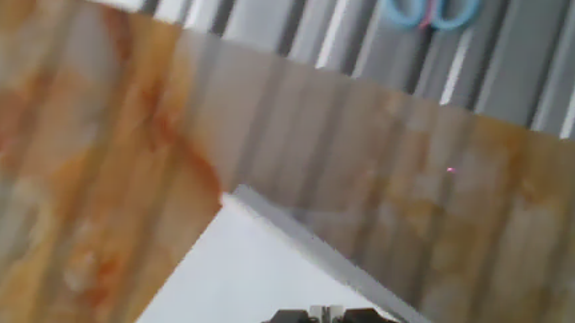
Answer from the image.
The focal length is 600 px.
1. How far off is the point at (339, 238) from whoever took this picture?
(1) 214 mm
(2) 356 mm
(2)
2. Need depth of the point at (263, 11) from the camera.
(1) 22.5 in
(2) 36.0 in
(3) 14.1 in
(3)
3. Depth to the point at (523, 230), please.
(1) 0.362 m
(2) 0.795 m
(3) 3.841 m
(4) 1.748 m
(1)
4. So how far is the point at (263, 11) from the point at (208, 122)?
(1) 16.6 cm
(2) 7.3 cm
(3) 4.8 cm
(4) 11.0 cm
(2)
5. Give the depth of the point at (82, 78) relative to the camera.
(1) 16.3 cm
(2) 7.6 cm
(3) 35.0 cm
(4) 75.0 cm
(3)
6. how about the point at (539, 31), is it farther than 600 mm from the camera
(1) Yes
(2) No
(2)
